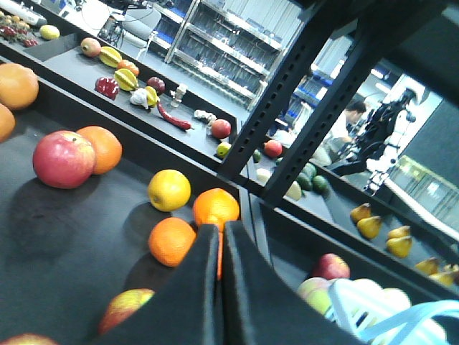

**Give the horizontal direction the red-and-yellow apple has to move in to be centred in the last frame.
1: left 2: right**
2

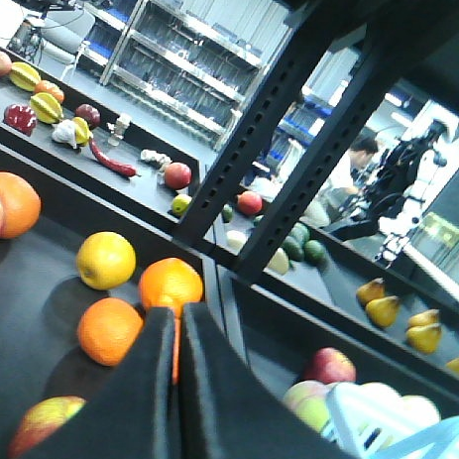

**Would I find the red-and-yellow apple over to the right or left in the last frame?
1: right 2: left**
2

